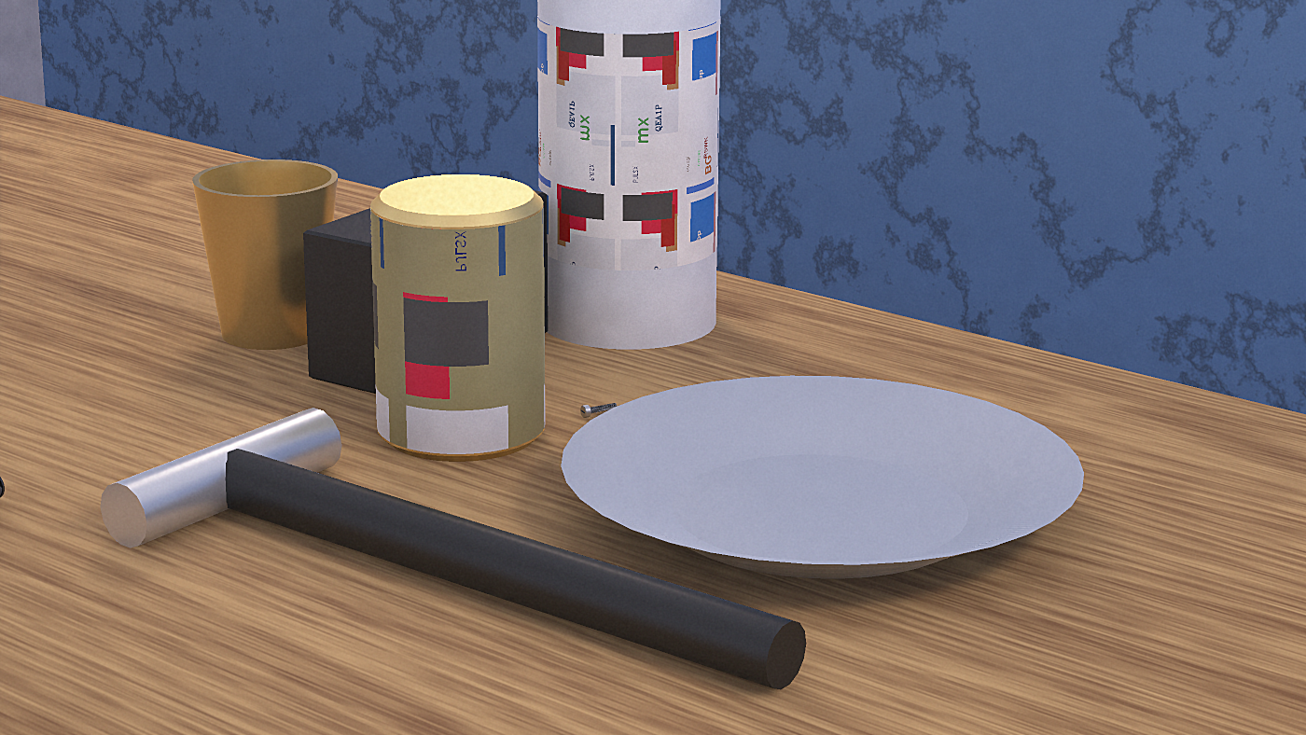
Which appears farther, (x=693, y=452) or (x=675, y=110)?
(x=675, y=110)

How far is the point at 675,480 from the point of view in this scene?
1.097 meters

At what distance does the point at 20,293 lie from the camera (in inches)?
53.33

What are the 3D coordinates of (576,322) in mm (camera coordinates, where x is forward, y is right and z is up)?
(1279, -37, 22)

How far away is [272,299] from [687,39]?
23.4 cm

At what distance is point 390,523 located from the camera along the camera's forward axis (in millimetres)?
1011

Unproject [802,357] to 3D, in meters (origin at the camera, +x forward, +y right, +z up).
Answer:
(1.265, 0.072, 0.005)

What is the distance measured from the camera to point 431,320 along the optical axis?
1.107 meters

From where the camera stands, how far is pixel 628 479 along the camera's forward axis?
1081mm

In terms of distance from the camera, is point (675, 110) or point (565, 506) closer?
point (565, 506)

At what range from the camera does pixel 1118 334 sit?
1.445 m

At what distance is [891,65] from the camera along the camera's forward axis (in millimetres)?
1498

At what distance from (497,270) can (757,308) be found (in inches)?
10.32

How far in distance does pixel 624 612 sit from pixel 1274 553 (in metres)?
0.274

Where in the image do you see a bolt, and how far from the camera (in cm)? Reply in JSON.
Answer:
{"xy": [594, 409], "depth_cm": 118.5}

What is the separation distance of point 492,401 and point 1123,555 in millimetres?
274

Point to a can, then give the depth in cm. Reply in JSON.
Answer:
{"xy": [459, 316], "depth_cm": 110.6}

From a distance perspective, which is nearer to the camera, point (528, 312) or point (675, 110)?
point (528, 312)

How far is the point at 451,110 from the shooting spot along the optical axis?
5.692 feet
